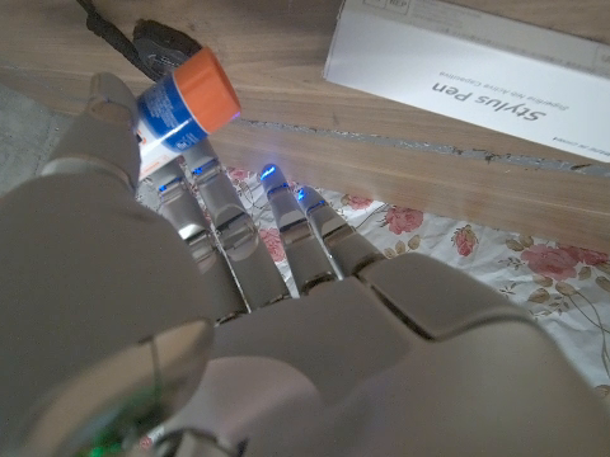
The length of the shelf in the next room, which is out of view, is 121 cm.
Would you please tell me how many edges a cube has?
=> A cube has 12 edges.
Give me the depth of the flat white box at (503, 64).
=> 6.0 in
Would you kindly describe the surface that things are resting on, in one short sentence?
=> Things are resting on a light brown wooden surface, with a floral-patterned covering next to it.
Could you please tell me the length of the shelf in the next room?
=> It is 121 cm.
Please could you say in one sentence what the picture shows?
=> A grey robotic hand with blue lights on its fingers holds a small tube with an orange cap, near a white box labelled "Stylus Pen".
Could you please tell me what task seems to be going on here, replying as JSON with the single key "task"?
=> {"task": "gripping a small cylindrical item with a robotic hand"}
